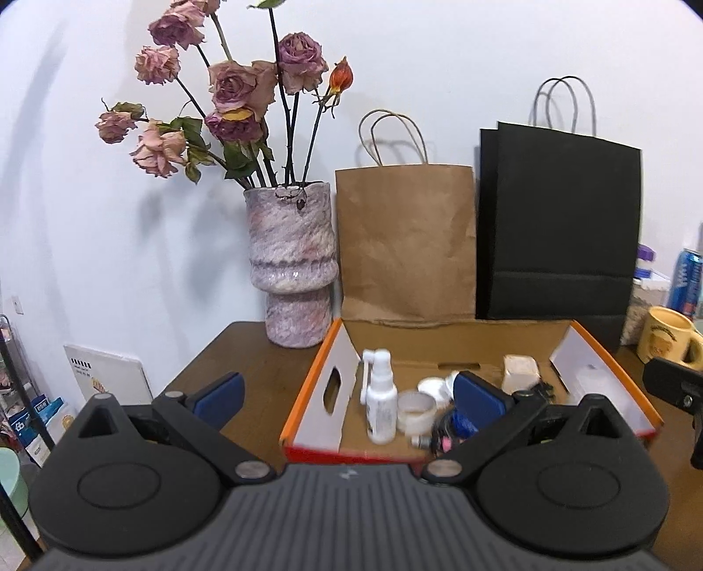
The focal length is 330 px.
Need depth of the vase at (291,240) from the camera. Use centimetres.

42.8

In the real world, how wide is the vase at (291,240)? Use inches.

5.0

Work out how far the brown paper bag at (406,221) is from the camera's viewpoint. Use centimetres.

45.9

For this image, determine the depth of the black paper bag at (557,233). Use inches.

14.9

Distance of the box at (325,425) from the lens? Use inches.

11.4

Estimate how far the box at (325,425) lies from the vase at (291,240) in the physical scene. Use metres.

0.244

